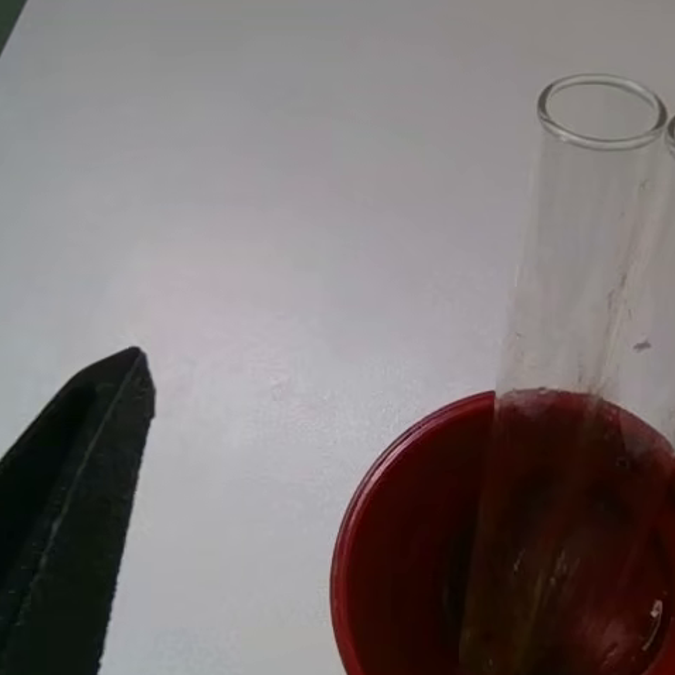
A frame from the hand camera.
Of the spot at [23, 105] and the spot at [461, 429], the spot at [461, 429] is higher.
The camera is 10.9 in above the work surface.
